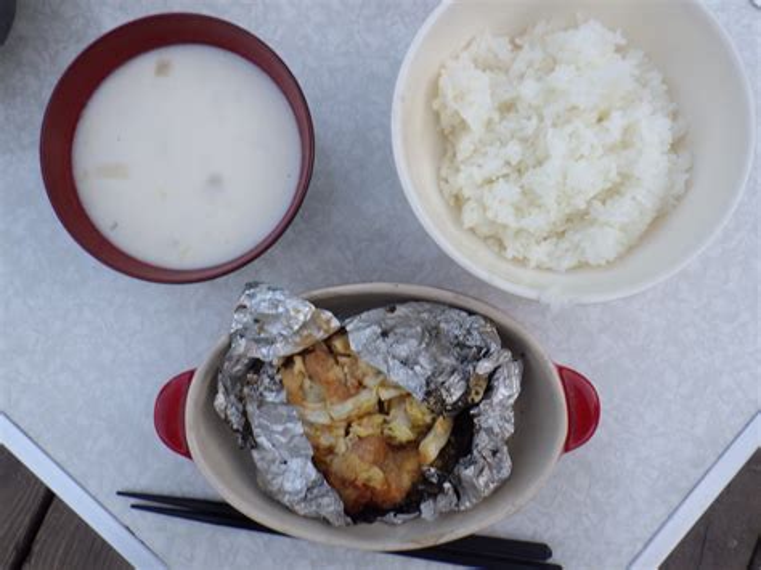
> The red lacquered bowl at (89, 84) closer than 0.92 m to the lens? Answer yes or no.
Yes
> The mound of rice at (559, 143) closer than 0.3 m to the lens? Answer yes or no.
No
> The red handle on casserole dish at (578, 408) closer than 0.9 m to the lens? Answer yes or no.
Yes
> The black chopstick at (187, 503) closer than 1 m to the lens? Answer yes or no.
Yes
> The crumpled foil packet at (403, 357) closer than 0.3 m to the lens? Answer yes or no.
No
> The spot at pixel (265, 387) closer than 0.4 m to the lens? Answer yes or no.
No
